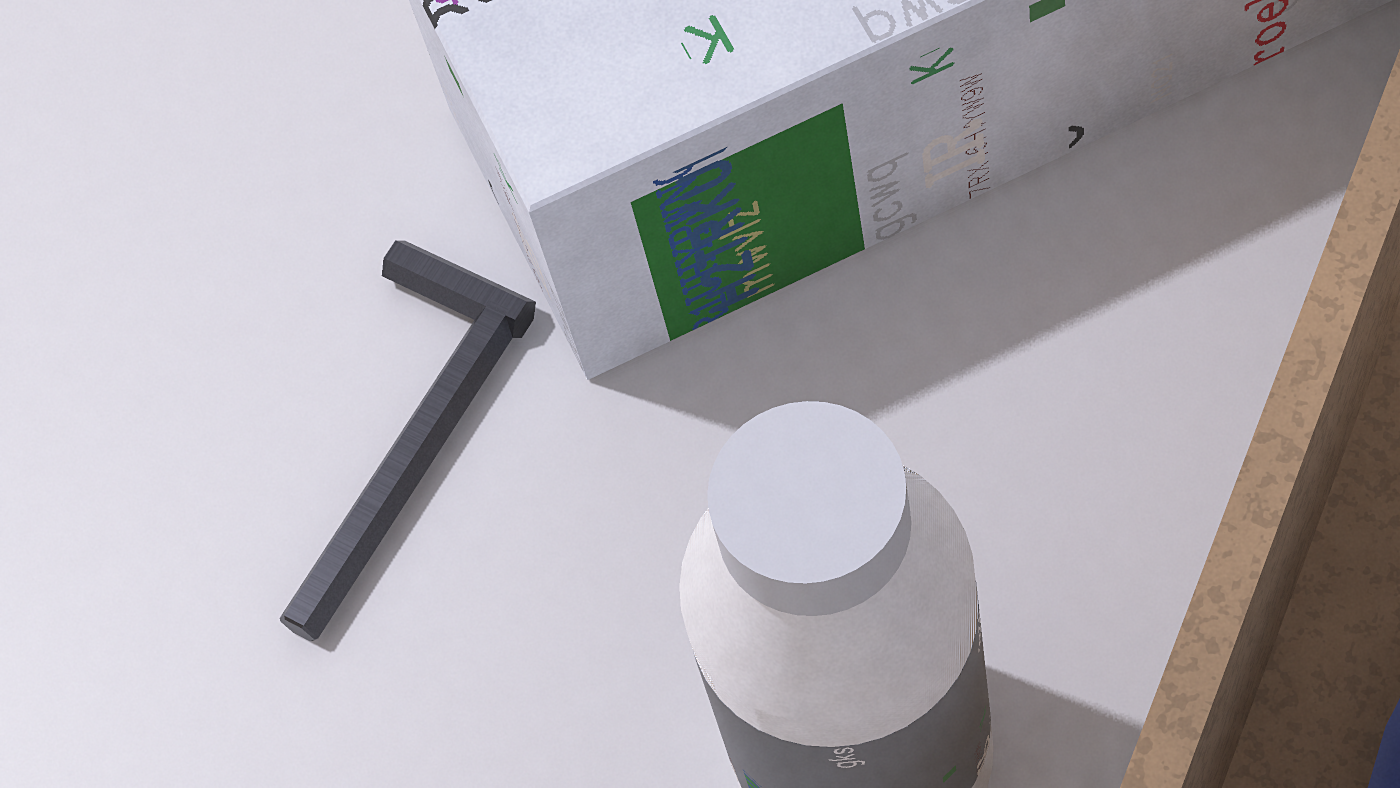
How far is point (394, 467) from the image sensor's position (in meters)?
0.59

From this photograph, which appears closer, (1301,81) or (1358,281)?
(1358,281)

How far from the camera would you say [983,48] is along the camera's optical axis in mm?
564

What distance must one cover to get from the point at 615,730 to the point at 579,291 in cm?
8.2

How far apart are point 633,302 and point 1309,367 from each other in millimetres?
140

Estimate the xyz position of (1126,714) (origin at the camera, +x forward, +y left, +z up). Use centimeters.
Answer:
(56.0, -7.8, -5.9)

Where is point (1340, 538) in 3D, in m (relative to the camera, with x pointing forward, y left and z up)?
(0.566, -0.119, -0.027)

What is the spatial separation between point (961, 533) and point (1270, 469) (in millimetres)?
52

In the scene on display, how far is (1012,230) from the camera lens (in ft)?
1.99

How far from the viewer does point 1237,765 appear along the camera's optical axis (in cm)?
55.0

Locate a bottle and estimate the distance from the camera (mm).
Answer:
[835,611], 463 mm

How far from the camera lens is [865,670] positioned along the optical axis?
0.47 meters

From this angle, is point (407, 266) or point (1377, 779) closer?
point (1377, 779)

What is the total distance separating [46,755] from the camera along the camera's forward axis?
0.58m

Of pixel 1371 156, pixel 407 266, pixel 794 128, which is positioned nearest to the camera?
pixel 1371 156

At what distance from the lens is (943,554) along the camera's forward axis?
480 mm

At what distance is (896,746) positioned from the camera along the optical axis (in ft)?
1.63

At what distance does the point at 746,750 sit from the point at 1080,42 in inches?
6.17
